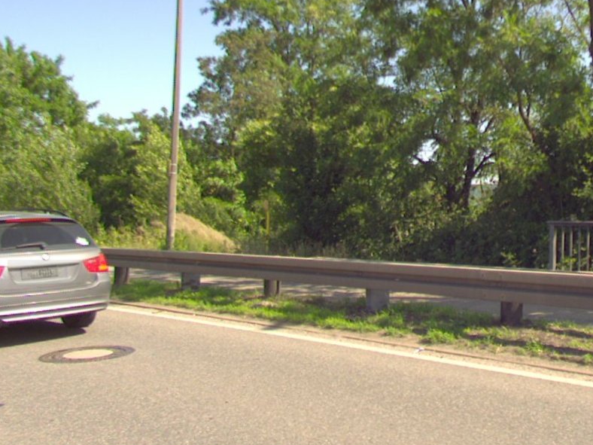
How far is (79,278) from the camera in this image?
24.6ft

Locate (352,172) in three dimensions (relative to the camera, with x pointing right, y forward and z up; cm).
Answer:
(115, 1511, 99)

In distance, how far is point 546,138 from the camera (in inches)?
455

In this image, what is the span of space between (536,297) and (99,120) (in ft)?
160

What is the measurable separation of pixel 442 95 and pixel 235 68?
20.4 m

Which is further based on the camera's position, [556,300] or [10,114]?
[10,114]

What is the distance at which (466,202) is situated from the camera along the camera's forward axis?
48.9 feet

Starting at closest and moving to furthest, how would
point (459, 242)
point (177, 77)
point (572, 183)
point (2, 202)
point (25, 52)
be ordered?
point (572, 183), point (459, 242), point (177, 77), point (2, 202), point (25, 52)

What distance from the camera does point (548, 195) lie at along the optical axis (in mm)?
11688

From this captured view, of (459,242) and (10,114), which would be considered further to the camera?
(10,114)

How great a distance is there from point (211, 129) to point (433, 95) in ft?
60.9

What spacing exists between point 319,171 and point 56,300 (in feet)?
25.9

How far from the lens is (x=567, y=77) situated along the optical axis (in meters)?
9.10

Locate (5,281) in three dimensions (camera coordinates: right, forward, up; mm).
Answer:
(-2499, 7322, -501)

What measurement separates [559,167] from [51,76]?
141ft

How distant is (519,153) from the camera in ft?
36.7

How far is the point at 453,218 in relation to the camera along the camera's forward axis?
13.2m

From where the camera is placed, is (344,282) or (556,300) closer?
(556,300)

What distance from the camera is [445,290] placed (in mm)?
7556

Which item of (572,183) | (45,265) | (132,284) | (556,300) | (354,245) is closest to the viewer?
(556,300)

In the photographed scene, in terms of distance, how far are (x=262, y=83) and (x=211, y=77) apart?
3144mm

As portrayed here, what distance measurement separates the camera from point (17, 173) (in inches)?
1313

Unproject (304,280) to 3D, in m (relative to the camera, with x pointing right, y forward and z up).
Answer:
(0.12, 9.30, -0.68)
